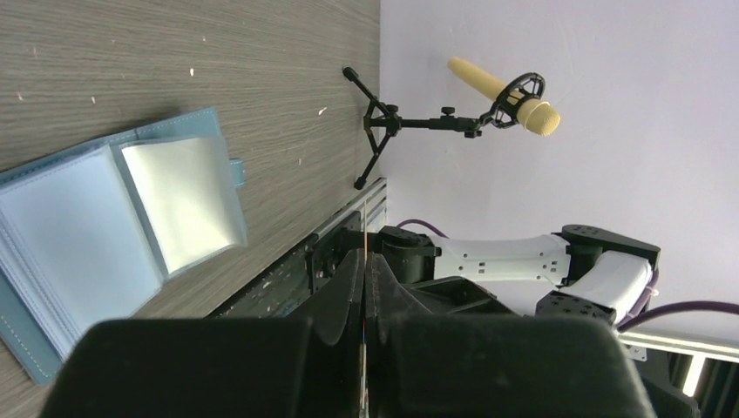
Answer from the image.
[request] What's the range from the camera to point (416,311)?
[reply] It's 8.1 cm away.
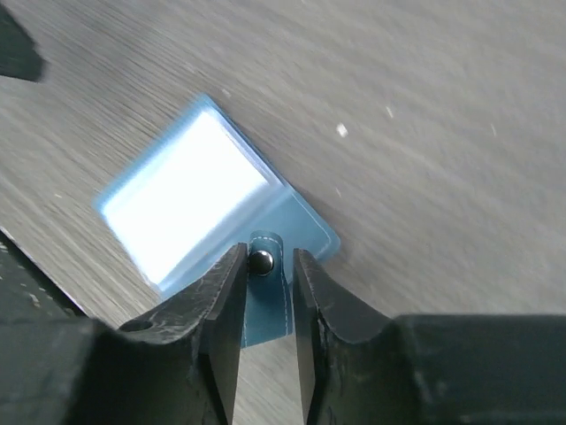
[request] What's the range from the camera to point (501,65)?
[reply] It's 21.4 cm away.
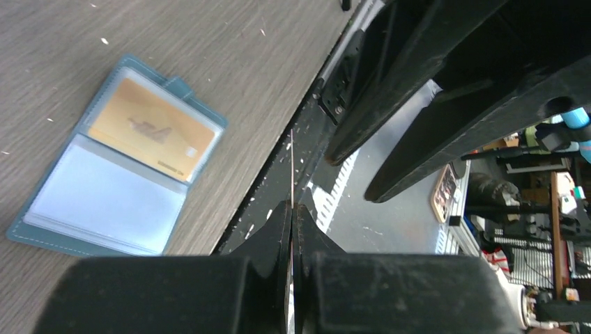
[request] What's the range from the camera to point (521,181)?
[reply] It's 458.7 cm away.
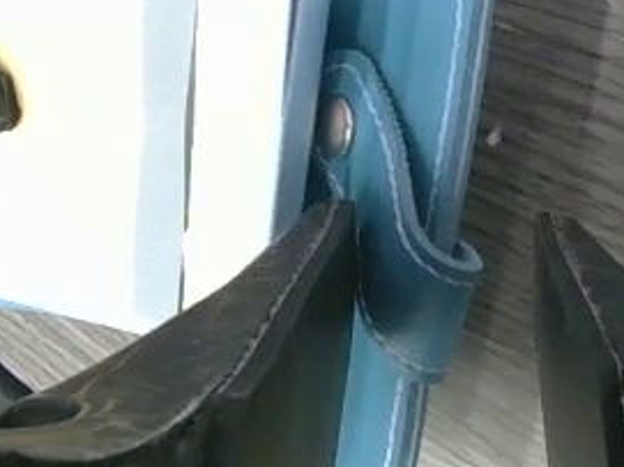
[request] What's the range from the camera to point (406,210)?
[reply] It's 14.7 cm away.
